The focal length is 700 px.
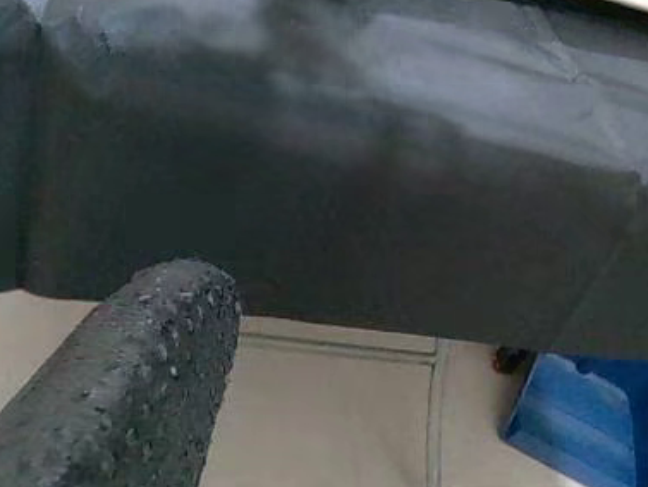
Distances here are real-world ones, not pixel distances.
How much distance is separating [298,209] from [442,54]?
3.57 inches

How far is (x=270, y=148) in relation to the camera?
23.5cm

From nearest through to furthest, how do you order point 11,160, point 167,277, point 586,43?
1. point 167,277
2. point 11,160
3. point 586,43

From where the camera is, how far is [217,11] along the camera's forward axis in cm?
24.5

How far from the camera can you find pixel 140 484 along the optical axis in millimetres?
69

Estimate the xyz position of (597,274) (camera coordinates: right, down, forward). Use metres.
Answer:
(0.115, 0.013, 0.282)

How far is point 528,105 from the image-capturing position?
10.73 inches

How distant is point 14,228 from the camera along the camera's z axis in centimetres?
24.0

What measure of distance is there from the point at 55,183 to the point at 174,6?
0.070 meters

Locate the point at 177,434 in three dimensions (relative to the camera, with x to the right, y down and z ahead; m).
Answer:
(-0.016, 0.021, 0.078)

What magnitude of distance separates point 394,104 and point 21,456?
8.06 inches

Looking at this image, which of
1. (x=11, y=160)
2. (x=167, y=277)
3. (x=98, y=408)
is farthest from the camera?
(x=11, y=160)

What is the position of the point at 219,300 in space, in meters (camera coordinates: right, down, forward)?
(-0.014, 0.008, 0.096)

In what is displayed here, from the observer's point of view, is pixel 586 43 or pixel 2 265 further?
pixel 586 43

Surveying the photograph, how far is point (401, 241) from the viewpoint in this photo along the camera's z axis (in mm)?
260

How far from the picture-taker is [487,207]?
0.849 feet

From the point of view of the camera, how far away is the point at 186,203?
24.0 centimetres

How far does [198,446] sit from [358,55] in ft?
0.643

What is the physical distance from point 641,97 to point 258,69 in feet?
0.613

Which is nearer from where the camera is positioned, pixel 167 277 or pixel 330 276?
pixel 167 277

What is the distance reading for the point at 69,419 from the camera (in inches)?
2.55

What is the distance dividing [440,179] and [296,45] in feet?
0.231

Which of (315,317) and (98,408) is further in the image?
(315,317)
